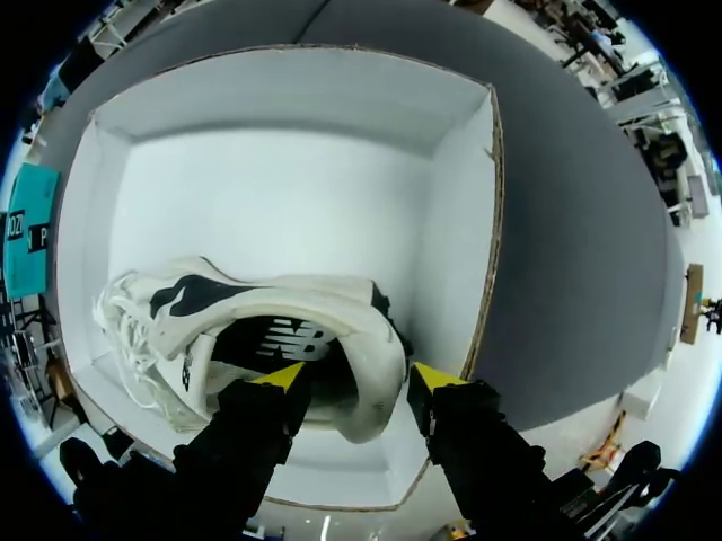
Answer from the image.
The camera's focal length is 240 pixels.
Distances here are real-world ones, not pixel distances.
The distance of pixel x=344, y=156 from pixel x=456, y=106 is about 10.5 cm.
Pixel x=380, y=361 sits 9.4 cm from the camera.
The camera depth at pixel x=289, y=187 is 18.7 cm.
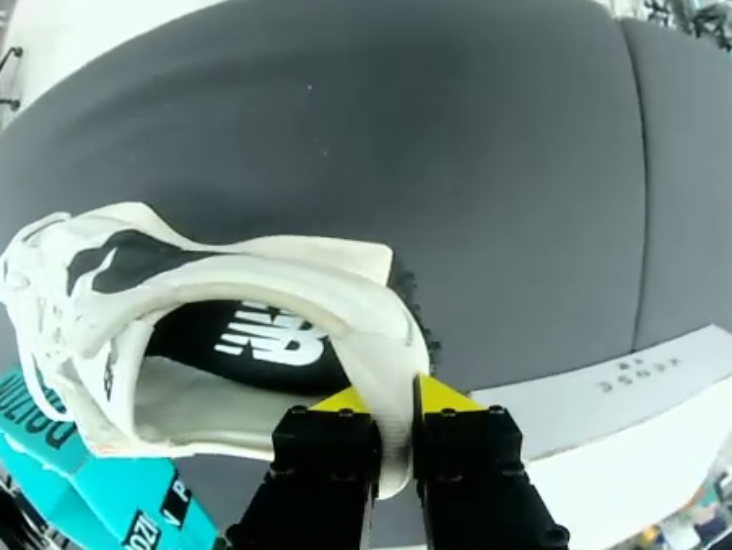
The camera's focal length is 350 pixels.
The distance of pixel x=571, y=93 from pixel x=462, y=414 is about 29.0 cm.
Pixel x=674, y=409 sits 20.9 cm from the camera.
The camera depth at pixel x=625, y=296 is 28.0 cm.
